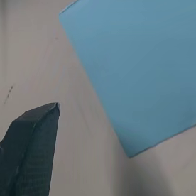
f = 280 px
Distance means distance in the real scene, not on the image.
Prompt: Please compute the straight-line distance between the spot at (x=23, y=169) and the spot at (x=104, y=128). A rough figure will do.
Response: 7 centimetres

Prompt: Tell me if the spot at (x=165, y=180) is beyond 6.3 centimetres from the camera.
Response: yes

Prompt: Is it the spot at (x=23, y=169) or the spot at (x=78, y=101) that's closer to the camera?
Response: the spot at (x=23, y=169)

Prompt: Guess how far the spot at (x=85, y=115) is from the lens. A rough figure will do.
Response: 14 centimetres

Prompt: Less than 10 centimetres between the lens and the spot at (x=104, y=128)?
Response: no

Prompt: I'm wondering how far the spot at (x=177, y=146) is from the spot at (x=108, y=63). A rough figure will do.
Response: 5 centimetres

